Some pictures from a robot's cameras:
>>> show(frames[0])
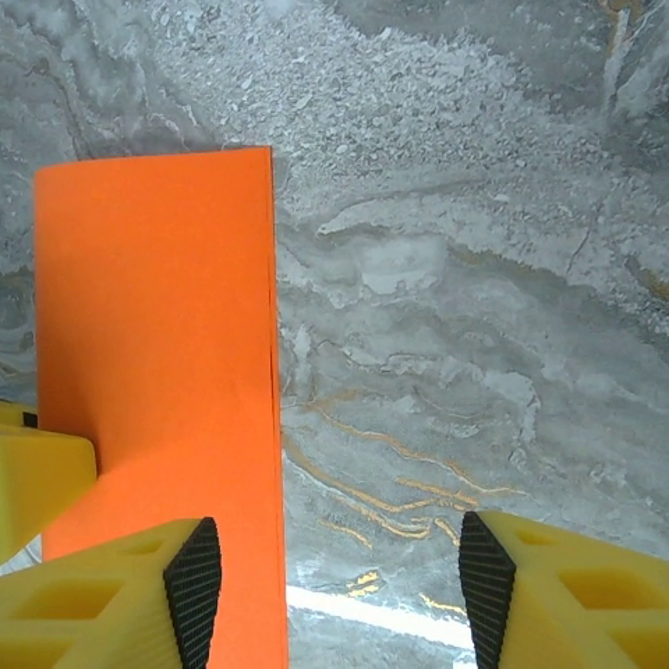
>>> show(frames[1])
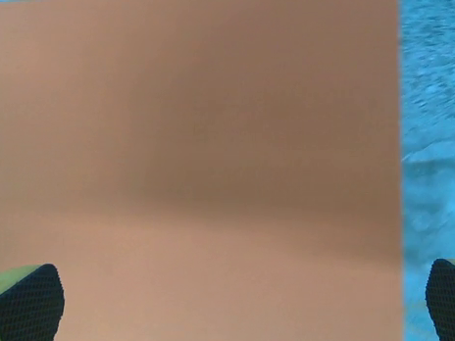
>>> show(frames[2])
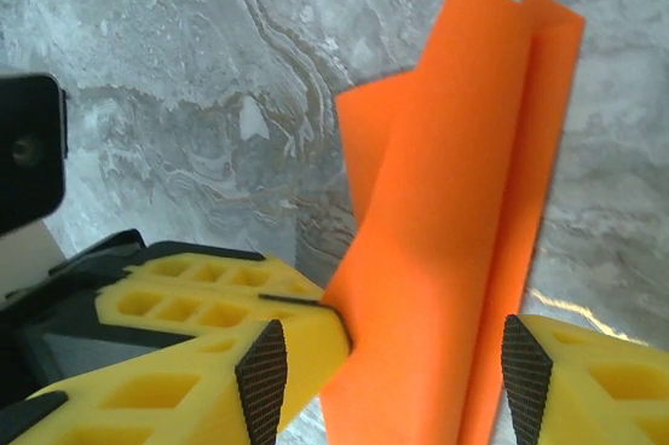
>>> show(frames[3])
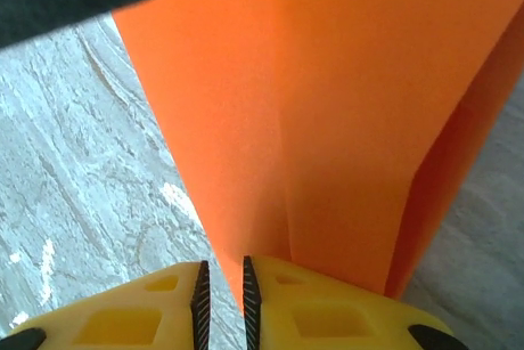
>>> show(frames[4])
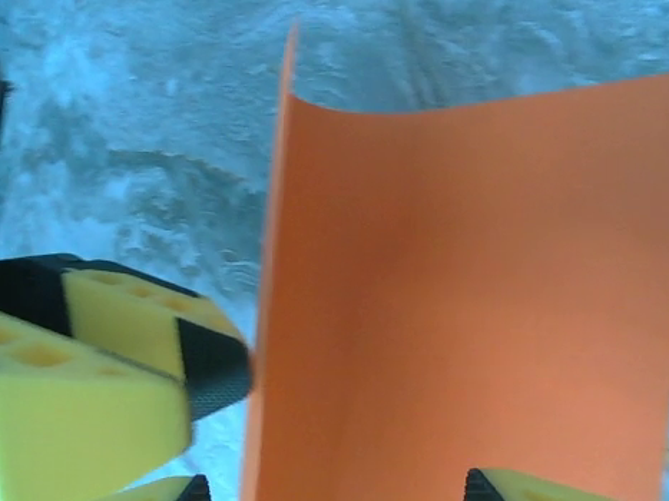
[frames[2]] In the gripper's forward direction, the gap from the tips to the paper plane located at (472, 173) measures 2 cm.
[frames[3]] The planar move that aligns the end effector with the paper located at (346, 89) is 2 cm right and 4 cm up.
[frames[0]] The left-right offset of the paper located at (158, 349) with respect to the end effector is 6 cm left.
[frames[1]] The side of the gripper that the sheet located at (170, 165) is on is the left.
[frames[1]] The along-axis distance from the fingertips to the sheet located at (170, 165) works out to 5 cm.
